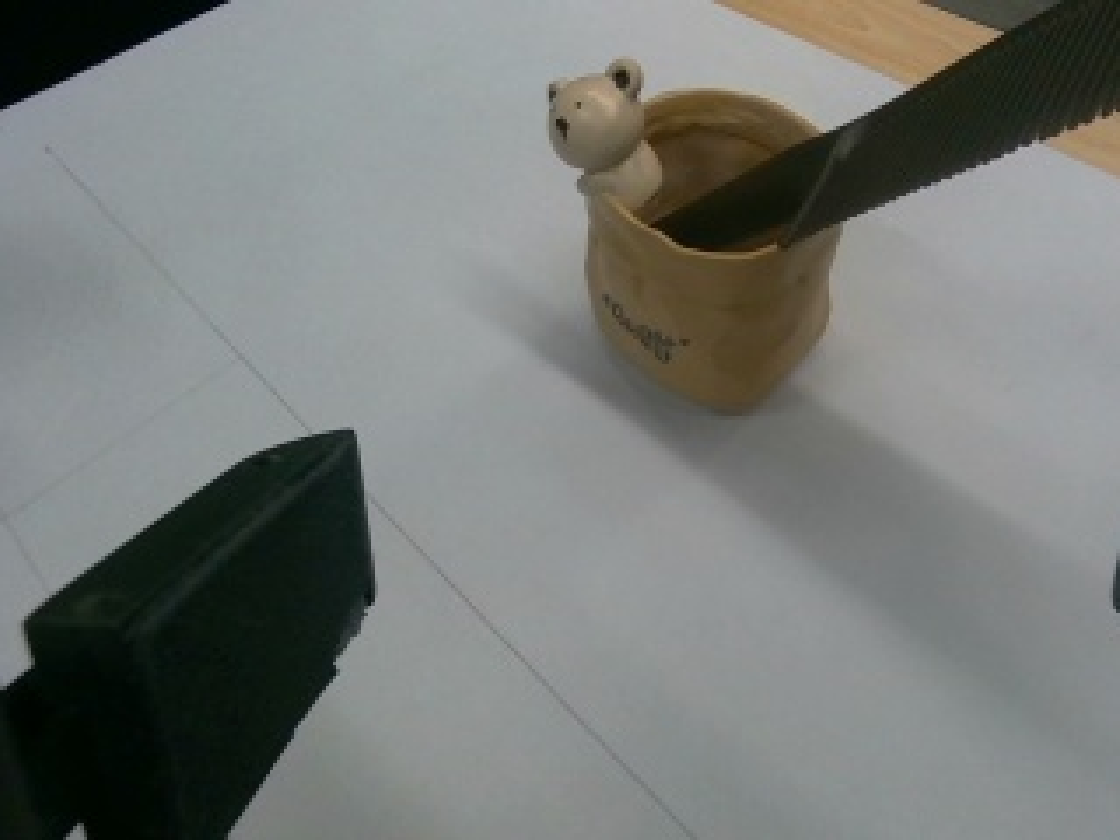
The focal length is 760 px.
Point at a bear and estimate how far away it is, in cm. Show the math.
Pixel: (596, 120)
Endpoints: (590, 77), (613, 194)
Apparent size = sqrt((613 - 590)^2 + (194 - 77)^2) = 119 px
Real size ≈ 3.1 cm
Depth = focal length * real size / apparent size = 760 * 3.1 / 119 = 19.8 cm
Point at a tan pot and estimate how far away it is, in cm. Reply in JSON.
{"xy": [712, 316], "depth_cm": 21.9}
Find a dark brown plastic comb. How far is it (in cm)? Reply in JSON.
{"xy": [1100, 54], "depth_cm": 12.5}
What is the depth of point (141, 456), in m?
0.272
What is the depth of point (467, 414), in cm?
27.3
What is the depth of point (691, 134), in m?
0.250
